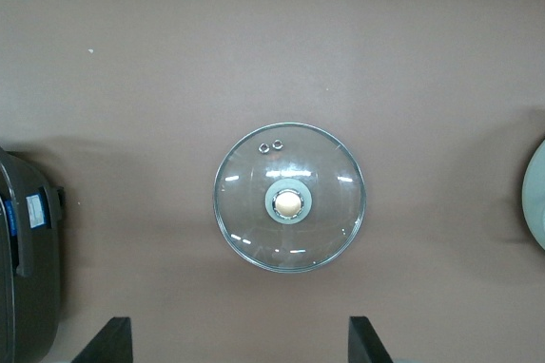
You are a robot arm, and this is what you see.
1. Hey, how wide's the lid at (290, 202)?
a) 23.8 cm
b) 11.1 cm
a
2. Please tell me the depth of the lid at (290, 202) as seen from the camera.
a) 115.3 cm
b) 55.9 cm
b
